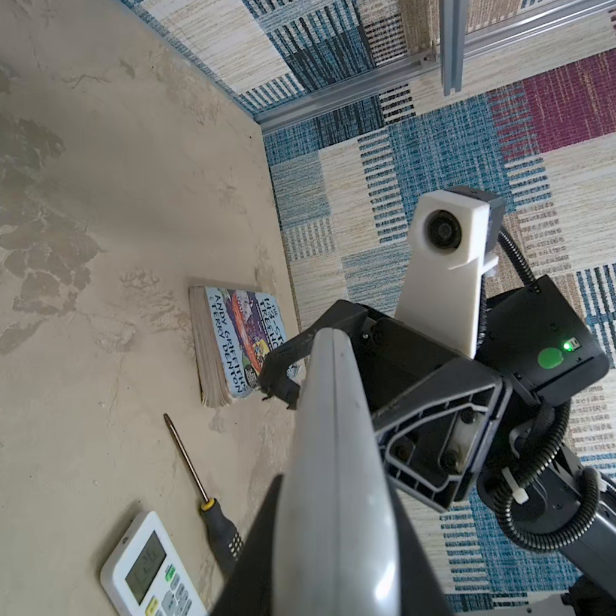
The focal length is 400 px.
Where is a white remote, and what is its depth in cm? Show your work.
Position in the image: (145, 579)
Opposite edges: (113, 603), (182, 566)
Size in pixels = √((182 - 113)² + (603 - 566)²) = 78 px
Actual size ≈ 6.0 cm
Distance from the camera = focal length × actual size / size in pixels = 400 × 6.0 / 78 = 30.8 cm
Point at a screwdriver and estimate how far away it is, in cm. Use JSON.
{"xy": [224, 539], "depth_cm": 40.5}
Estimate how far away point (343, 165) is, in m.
0.818
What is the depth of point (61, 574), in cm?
26.9
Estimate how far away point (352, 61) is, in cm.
74.5
